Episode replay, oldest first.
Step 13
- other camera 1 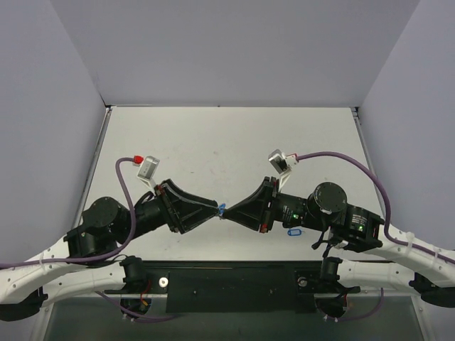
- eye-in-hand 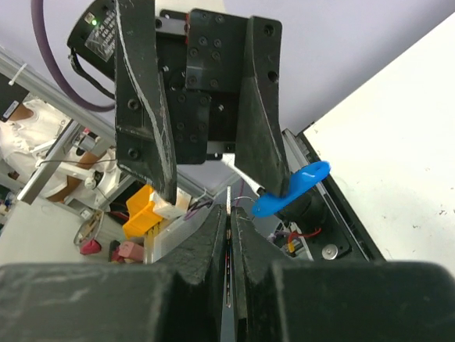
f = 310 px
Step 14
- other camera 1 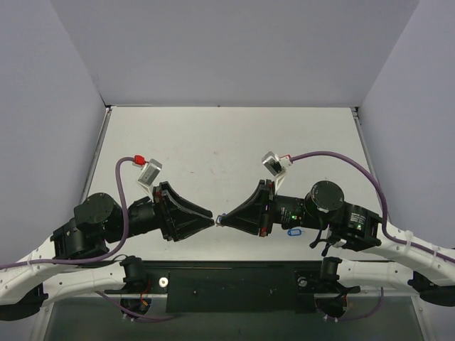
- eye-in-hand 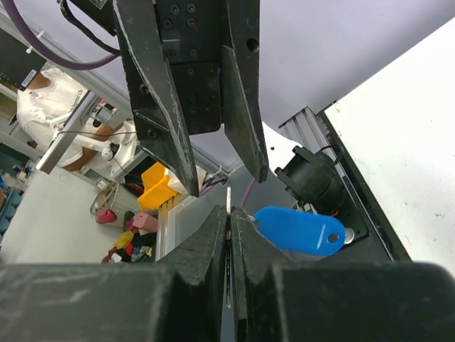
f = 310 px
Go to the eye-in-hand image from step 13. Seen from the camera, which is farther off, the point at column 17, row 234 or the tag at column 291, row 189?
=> point at column 17, row 234
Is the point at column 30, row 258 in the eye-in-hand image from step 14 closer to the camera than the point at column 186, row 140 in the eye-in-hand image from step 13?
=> No
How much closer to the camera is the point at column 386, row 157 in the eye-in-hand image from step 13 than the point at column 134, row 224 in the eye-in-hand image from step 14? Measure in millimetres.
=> 1905
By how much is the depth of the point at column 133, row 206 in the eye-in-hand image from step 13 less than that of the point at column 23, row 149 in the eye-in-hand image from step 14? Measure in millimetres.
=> 1547
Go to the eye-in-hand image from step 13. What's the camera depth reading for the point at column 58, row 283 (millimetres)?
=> 33
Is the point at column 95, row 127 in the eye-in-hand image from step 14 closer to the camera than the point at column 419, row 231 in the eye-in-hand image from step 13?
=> No
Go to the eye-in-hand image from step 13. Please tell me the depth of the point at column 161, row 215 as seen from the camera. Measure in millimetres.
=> 953
